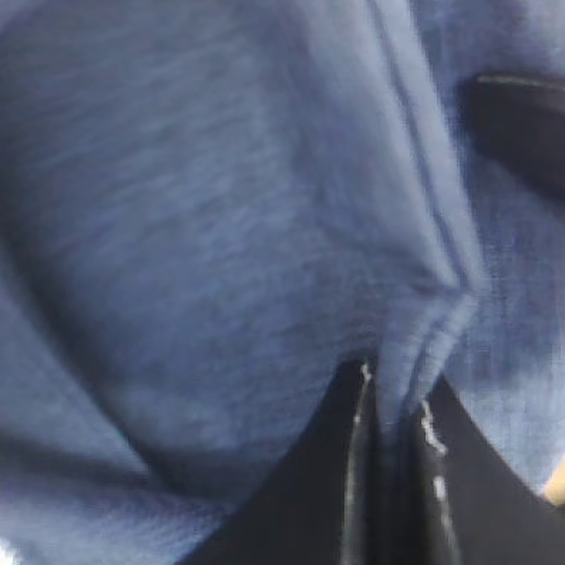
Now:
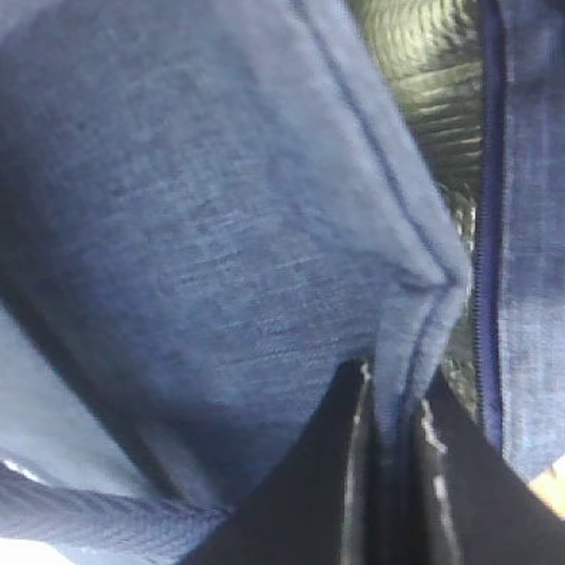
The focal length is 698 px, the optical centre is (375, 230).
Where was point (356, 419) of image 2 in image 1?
on the gripper
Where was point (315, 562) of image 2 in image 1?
on the gripper
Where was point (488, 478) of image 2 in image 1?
on the gripper
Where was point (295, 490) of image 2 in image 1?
on the gripper
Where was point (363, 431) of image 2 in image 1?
on the gripper
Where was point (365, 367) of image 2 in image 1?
moved
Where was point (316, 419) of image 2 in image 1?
on the gripper
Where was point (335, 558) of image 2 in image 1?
on the gripper
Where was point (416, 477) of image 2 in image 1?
on the gripper
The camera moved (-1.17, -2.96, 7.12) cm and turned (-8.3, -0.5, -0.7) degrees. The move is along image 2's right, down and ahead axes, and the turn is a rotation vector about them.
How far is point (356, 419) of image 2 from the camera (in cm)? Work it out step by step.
Same point in image 1: it moves with the camera, so can't triangulate
Estimated depth ≈ 9.4 cm
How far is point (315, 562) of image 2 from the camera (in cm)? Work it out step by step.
Same point in image 1: it moves with the camera, so can't triangulate
Estimated depth ≈ 6.4 cm
